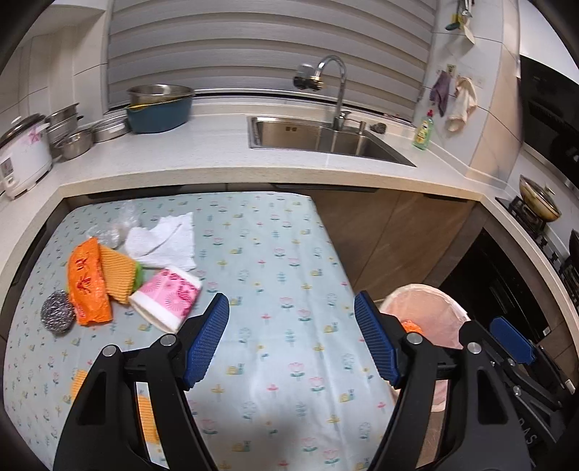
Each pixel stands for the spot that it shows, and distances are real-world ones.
* **measured distance the point at (273, 410) to the point at (183, 96):** 87.0 cm.
* **measured distance the point at (284, 343) to the point at (325, 159):** 46.3 cm.
* **measured distance the point at (189, 162) to the point at (193, 232):** 18.8 cm.
* **far object the point at (325, 159) vs the point at (193, 232):** The point at (325, 159).
* **the point at (189, 162) depth value:** 46.1 cm.
* **larger camera distance the point at (273, 410) or the point at (183, 96):** The point at (183, 96).
* **the point at (284, 343) distance to camera:** 25.8 cm.
* **camera range to the point at (176, 143):** 55.1 cm.
